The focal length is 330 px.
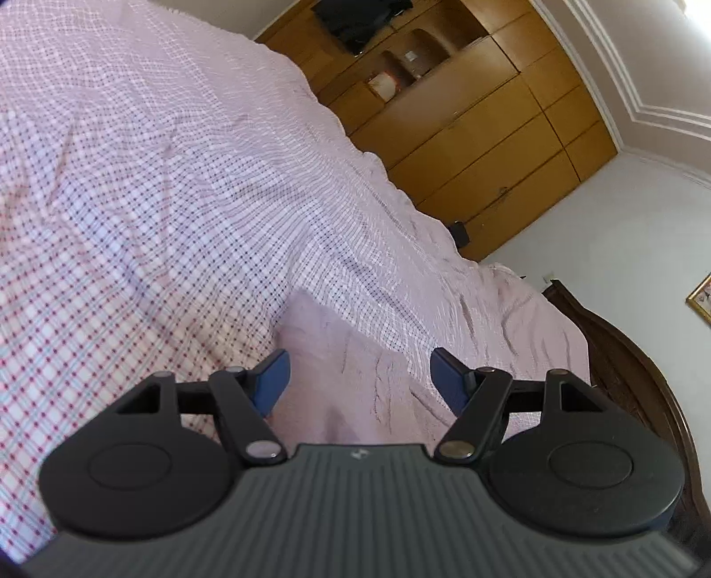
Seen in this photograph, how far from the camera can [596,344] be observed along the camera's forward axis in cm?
174.4

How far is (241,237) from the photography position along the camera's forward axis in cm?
28.0

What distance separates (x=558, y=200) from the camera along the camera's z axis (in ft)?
10.415

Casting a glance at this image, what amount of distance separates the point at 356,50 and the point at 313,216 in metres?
3.455

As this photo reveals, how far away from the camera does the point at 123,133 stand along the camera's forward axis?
199mm

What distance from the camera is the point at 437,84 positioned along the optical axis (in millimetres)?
2633

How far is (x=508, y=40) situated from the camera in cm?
238.4

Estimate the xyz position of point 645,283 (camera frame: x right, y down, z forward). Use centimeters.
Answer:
(212.4, -5.1, 182.4)

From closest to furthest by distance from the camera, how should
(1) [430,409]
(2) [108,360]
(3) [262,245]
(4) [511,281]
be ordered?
1. (2) [108,360]
2. (3) [262,245]
3. (1) [430,409]
4. (4) [511,281]

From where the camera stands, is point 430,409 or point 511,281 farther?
point 511,281

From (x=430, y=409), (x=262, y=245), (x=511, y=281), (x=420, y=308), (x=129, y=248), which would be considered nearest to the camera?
(x=129, y=248)

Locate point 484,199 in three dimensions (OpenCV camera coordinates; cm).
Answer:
(126.3, -93.1, 318.4)

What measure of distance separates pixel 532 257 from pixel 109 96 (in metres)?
3.406

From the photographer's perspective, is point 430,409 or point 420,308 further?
point 420,308

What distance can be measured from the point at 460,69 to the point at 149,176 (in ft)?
10.746

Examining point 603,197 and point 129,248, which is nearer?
point 129,248

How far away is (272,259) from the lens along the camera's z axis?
30.3 cm

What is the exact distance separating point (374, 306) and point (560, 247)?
9.936ft

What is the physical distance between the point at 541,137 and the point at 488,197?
36.17 inches

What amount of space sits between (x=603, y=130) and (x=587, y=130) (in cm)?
26.5

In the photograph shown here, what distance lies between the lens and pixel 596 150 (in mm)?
2881

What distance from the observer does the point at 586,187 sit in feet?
9.837

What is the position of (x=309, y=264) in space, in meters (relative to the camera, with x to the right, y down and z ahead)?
(-0.059, -0.029, 0.370)
